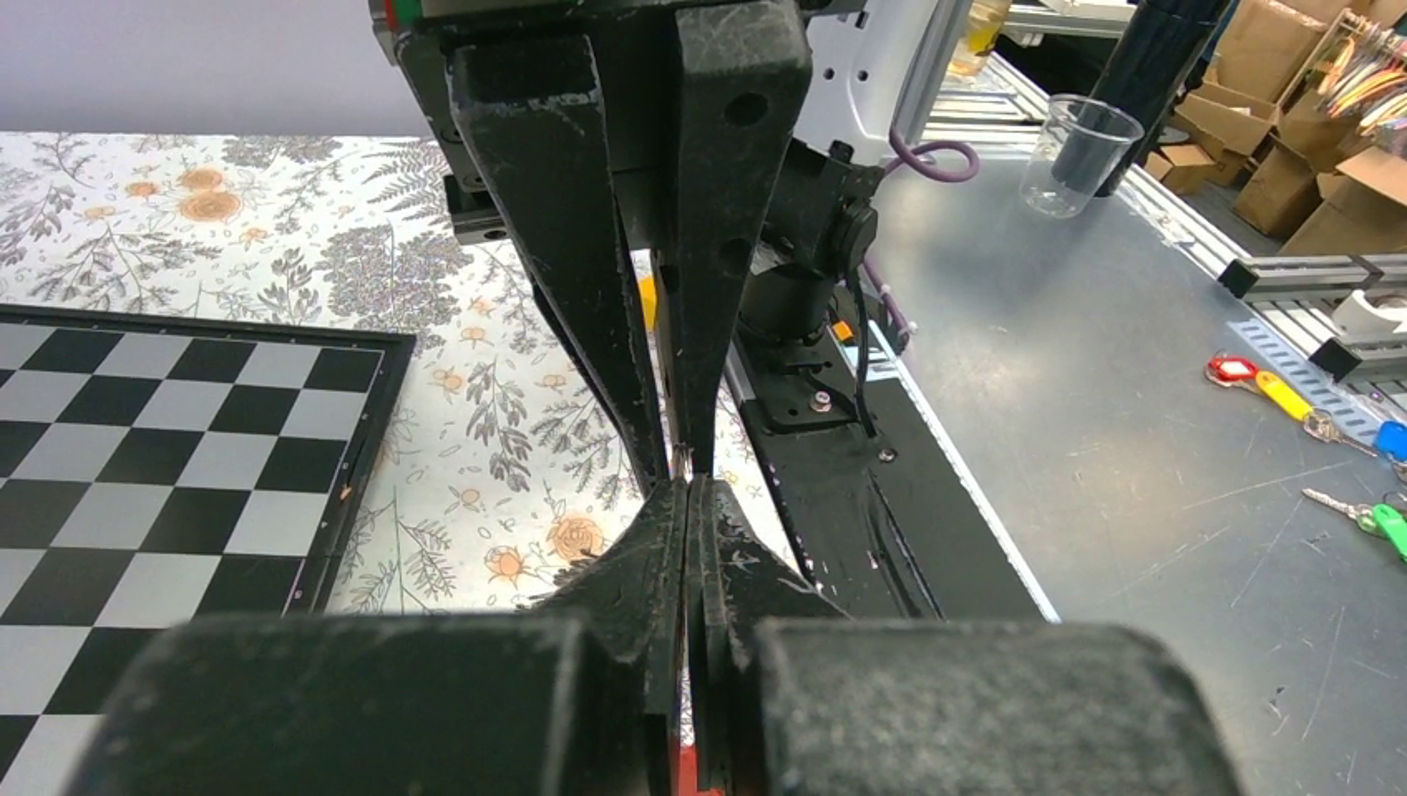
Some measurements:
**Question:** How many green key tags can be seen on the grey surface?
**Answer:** There is one green key tag.

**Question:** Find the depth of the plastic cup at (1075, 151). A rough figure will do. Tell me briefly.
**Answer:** Estimated at 67 cm.

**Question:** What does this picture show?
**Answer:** Black robot gripper fingers meet above a work table, with a game board on the left and keys and a clear cup on the grey surface to the right.

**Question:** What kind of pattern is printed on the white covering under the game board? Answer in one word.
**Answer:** Floral

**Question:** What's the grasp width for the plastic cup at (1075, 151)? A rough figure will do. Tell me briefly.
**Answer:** 8 cm, roughly.

